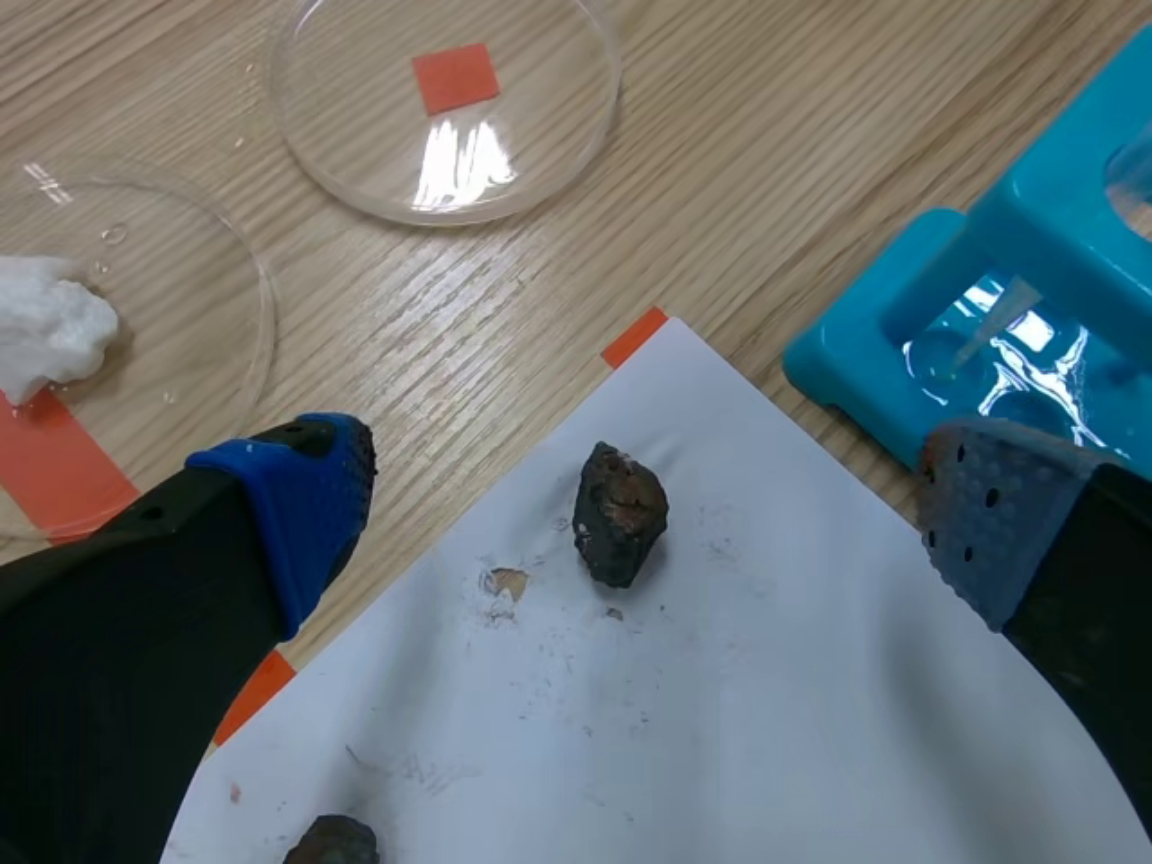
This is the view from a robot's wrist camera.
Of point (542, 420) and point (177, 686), point (177, 686) is higher.
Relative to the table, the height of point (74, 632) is 3.5 in.
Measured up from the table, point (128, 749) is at 3.1 in.
